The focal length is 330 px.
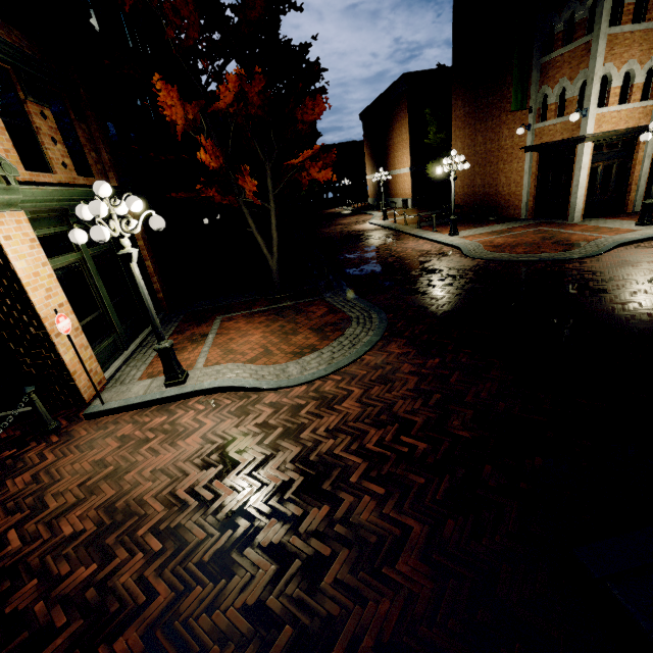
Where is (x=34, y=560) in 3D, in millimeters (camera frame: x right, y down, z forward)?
(-3205, 2568, 3580)

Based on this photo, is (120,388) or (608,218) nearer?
(120,388)

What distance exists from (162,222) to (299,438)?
4.10 m

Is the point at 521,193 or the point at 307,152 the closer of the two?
the point at 307,152

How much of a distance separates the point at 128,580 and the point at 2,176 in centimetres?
592

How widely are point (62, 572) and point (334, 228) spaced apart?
85.3ft

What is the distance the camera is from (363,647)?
2.49m

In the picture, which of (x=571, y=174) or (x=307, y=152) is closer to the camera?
(x=307, y=152)

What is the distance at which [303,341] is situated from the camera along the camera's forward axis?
7625mm

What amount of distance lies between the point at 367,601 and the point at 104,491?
3.67 meters

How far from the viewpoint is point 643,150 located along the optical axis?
45.1 ft

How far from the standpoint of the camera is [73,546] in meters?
3.67

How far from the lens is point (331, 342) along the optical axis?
7.38m

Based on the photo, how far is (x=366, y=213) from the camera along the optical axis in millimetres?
33250

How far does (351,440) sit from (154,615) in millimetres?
2665

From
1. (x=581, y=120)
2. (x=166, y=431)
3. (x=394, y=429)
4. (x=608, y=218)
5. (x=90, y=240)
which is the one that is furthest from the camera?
(x=608, y=218)

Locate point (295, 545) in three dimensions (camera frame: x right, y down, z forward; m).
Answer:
(-0.31, 2.21, 3.29)

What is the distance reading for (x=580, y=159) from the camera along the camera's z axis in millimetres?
13414

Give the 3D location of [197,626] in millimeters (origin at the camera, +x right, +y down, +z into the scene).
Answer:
(-1099, 2558, 2779)

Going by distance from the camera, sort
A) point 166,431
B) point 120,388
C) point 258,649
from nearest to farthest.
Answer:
1. point 258,649
2. point 166,431
3. point 120,388

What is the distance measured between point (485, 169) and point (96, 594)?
23.3 meters

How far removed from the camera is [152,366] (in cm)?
740

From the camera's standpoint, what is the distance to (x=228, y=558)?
3277 mm
